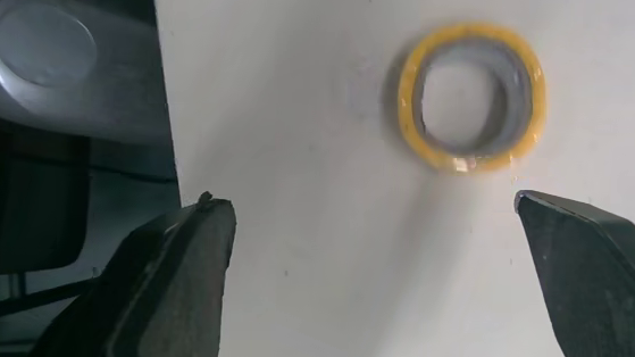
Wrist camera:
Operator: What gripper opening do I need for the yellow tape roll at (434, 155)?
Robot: about 5 cm
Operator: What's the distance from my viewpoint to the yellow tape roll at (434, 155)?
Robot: about 14 cm
